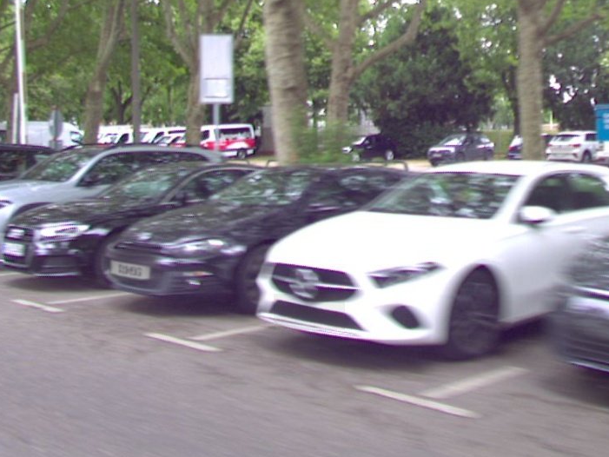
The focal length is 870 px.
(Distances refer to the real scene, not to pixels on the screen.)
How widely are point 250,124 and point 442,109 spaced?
19368 millimetres

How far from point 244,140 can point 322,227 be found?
172ft

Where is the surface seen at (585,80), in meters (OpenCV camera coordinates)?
(12.92, -6.55, 38.07)

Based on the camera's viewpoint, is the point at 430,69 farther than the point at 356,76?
Yes

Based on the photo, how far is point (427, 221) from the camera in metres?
6.71

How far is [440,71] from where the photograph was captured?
152 ft

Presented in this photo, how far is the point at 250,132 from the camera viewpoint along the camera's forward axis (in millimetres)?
59544

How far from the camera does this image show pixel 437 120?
4756 centimetres

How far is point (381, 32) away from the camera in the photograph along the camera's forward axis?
180 feet

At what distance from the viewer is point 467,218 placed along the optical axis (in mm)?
6779

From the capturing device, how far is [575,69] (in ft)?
126

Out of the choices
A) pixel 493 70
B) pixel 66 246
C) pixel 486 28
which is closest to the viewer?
pixel 66 246

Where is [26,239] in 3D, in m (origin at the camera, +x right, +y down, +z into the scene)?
(-2.98, 0.08, 10.06)

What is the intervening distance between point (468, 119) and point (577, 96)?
7.66 metres

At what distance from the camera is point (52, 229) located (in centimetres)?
990

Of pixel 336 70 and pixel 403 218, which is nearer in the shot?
pixel 403 218

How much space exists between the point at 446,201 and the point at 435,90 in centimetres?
3909

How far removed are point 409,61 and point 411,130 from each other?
408 cm

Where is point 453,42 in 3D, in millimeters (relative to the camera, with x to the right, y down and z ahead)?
(8719, -10551, 49277)

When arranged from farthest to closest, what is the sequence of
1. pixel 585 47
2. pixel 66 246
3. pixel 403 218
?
pixel 585 47, pixel 66 246, pixel 403 218

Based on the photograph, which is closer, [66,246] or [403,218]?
[403,218]

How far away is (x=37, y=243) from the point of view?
9.98 metres

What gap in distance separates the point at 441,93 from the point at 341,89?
2399cm
